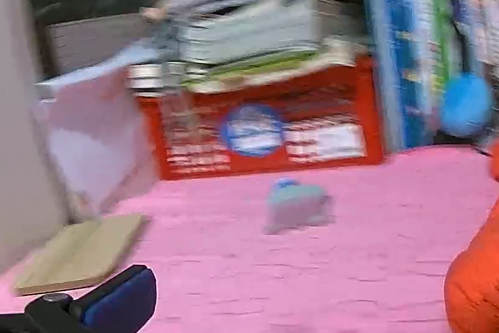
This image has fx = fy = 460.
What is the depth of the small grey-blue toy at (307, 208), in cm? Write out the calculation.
True size ≈ 6.5 cm
Edge pixels: (267, 205), (330, 211)
Apparent size = √((330 − 267)² + (211 − 205)²) = 63 px
Depth = focal length × true size / apparent size = 460 × 6.5 / 63 = 47.5 cm
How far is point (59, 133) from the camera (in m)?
0.529
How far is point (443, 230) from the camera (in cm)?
36.7
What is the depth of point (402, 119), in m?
0.571
